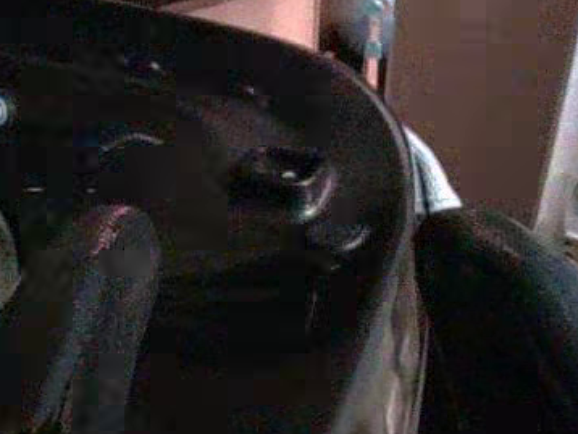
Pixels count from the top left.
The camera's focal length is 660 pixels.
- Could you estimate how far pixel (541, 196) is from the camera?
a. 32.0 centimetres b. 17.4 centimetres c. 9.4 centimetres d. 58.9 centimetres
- a
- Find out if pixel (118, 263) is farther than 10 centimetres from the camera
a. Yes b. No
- b
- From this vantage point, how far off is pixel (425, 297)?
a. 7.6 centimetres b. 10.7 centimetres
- b
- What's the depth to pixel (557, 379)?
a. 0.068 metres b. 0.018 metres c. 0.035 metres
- a
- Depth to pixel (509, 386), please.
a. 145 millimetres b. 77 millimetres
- b
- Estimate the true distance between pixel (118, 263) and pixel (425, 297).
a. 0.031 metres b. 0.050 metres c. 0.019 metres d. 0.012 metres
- b
